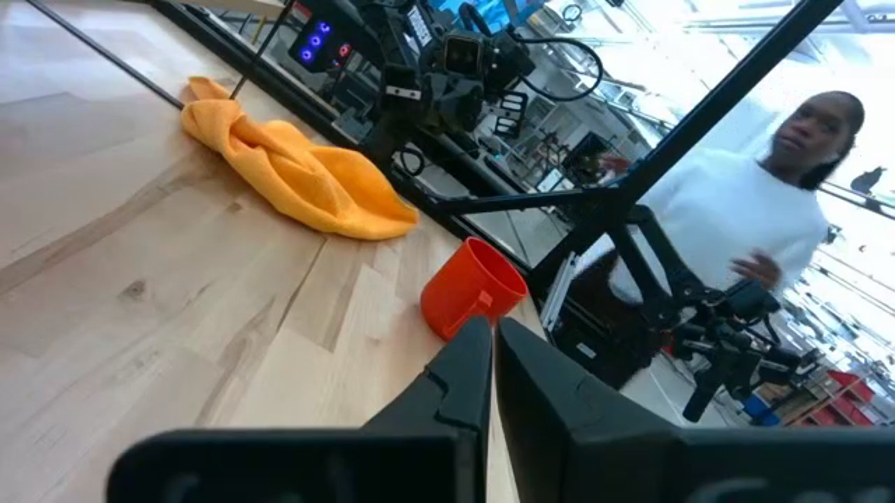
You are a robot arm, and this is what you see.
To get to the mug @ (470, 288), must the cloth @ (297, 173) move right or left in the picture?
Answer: right
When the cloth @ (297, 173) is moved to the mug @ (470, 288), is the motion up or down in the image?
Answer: down
